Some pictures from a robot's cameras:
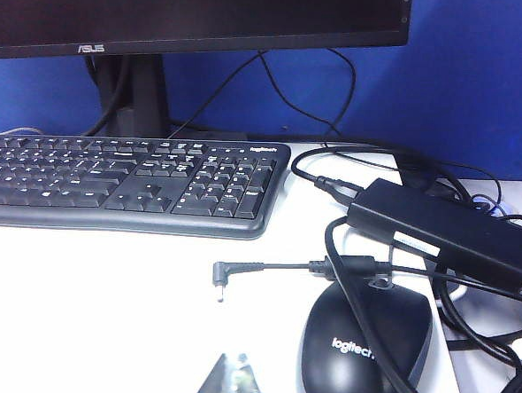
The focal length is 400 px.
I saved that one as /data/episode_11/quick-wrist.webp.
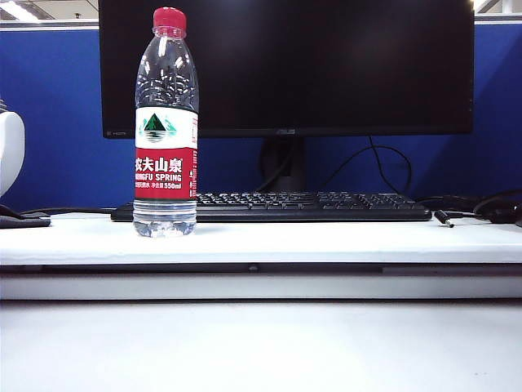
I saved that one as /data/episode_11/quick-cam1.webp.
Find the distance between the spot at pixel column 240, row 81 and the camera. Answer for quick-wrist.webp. roughly 54.6cm
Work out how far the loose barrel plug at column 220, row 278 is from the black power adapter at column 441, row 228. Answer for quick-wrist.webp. roughly 17.0cm
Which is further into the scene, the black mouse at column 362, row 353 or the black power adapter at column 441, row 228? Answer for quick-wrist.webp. the black power adapter
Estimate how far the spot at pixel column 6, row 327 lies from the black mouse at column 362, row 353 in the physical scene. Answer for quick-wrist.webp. roughly 22.8cm
